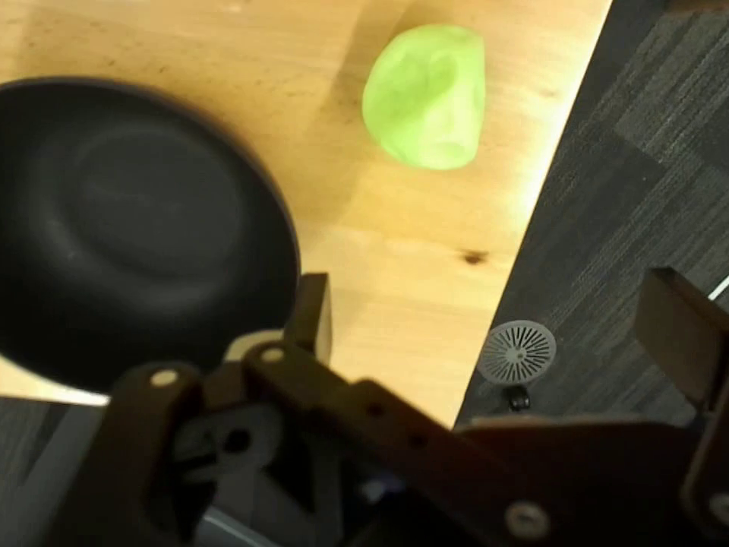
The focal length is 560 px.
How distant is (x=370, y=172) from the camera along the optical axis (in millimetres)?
315

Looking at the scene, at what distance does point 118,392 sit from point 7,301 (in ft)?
0.801

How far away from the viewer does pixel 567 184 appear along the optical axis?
119.1cm

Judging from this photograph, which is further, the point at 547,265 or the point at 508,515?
the point at 547,265

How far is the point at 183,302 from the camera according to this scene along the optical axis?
0.344m

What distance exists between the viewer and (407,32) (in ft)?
0.896

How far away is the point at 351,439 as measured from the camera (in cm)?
8.3

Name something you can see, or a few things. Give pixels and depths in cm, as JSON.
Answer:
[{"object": "pale yellow-green fruit", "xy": [426, 99], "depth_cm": 24.8}]

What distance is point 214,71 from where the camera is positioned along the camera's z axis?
11.33 inches

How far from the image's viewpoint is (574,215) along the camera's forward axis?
122.7 cm

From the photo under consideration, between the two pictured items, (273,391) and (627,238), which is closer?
(273,391)

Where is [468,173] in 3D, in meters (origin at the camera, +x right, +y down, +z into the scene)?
(0.060, -0.057, 0.315)

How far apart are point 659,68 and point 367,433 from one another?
1.214 meters

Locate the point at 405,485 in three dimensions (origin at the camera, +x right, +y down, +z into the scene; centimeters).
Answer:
(0.5, 2.8, 7.3)

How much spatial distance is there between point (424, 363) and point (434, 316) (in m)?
0.040

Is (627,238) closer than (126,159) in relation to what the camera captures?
No

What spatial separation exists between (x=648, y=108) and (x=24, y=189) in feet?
3.715

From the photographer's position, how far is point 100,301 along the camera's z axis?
0.332m
